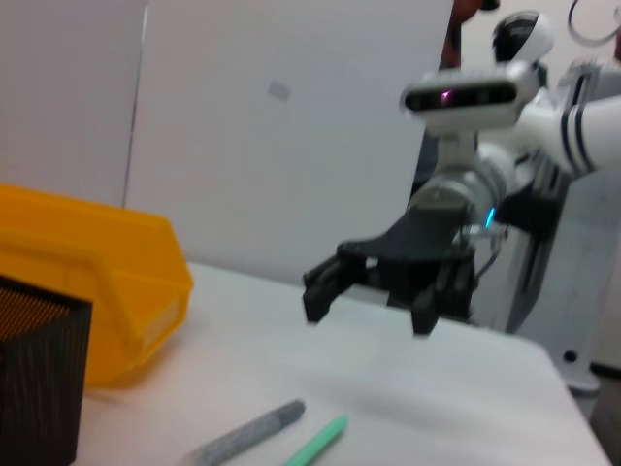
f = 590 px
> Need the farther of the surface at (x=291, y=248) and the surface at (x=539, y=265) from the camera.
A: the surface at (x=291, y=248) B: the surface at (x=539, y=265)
B
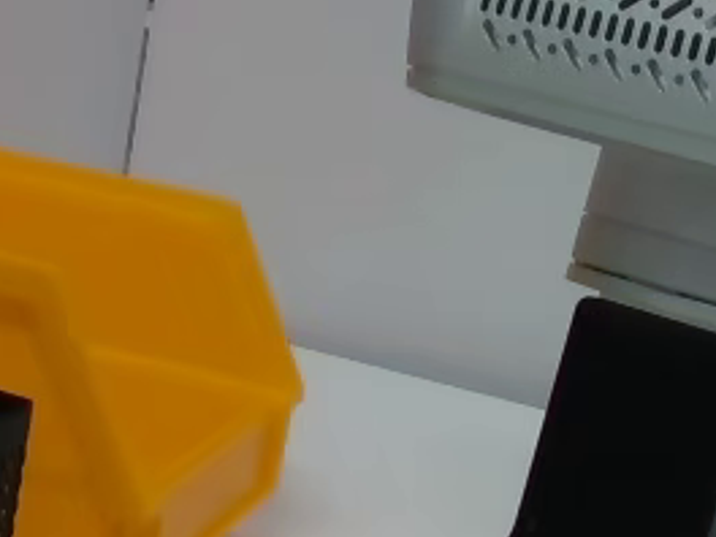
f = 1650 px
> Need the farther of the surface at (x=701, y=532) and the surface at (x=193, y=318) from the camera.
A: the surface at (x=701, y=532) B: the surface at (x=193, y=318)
B
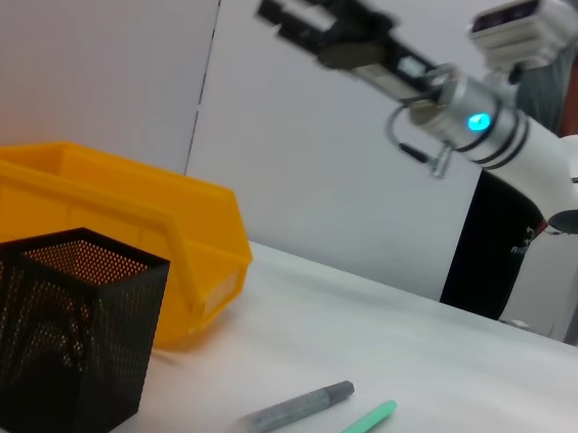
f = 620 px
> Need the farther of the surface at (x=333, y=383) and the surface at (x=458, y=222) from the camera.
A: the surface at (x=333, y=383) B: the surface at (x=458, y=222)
B
